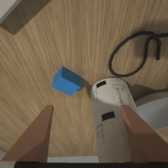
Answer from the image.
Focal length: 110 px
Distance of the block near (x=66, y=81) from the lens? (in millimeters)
It's 156 millimeters away.
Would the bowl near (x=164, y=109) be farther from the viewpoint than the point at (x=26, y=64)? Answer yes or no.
Yes.
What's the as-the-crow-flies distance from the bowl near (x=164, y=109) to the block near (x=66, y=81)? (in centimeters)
That's roughly 24.3 centimeters.
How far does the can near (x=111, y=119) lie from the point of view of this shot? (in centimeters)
I'd estimate 13.6 centimeters.
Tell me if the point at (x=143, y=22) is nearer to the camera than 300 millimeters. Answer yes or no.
Yes.
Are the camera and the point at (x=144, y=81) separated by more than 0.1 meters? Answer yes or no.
Yes.
